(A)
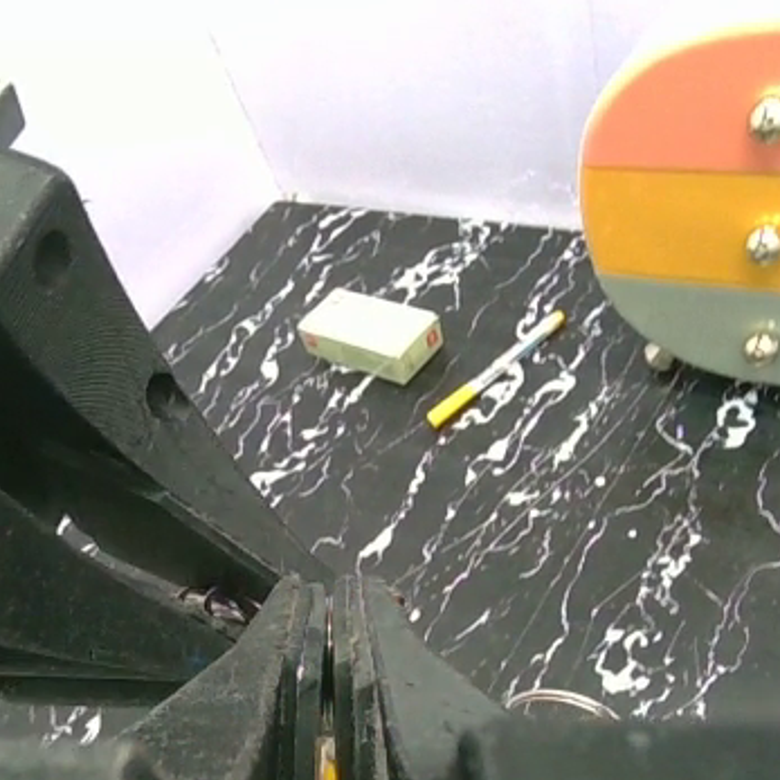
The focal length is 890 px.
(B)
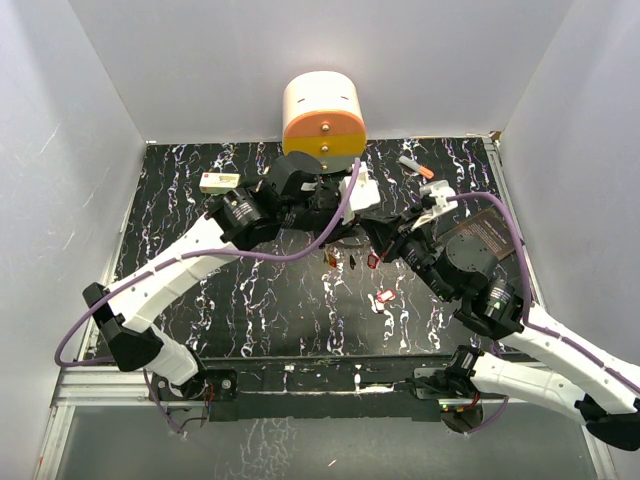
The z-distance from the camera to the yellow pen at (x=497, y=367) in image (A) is 68.9 centimeters.
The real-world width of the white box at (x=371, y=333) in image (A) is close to 6.2 centimeters.
